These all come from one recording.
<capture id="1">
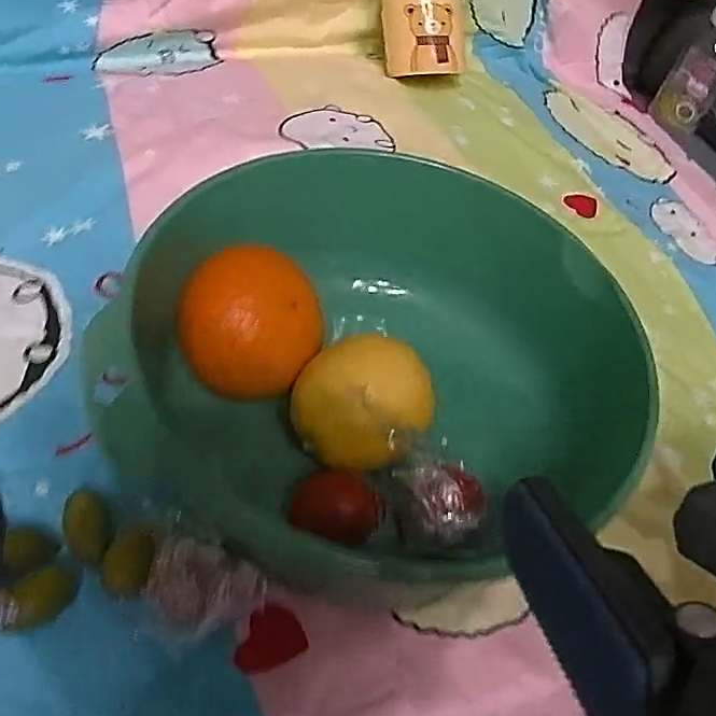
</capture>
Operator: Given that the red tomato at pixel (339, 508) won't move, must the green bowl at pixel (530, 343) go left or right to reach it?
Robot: left
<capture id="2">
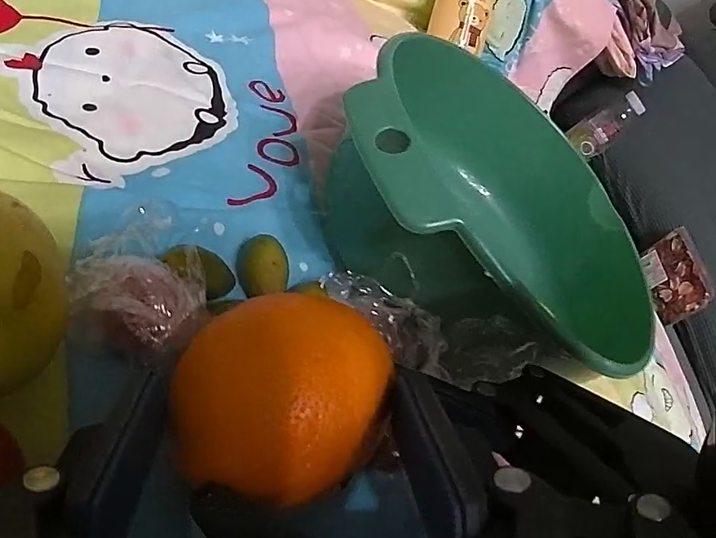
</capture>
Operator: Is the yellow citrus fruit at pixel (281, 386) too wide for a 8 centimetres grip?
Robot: no
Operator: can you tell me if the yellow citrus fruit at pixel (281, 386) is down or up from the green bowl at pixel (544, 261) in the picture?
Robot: down
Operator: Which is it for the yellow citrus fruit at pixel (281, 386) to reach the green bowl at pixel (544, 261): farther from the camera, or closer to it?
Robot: farther
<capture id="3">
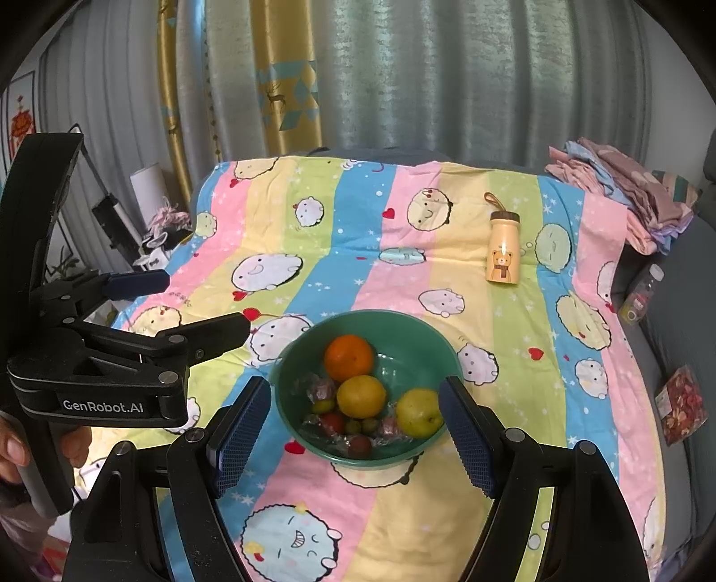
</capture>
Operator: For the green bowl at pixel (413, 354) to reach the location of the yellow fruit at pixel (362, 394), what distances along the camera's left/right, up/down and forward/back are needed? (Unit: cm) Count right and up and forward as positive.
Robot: [-7.1, -3.7, -5.5]
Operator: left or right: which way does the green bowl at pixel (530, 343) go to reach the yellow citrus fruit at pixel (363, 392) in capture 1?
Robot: left
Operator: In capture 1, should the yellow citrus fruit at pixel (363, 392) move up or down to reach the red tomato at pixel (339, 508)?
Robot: down
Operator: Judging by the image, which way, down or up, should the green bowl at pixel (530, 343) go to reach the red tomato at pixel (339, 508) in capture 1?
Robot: down
